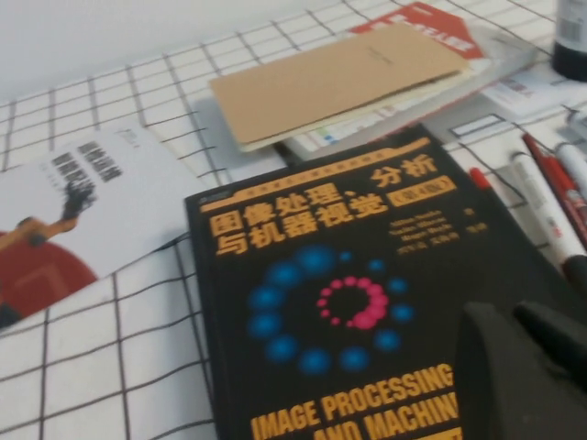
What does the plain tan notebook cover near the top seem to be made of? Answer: Brown paper or card
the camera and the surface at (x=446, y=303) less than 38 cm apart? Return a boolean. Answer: True
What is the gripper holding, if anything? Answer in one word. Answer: Nothing
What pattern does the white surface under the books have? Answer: It has a grid of dark lines forming squares.
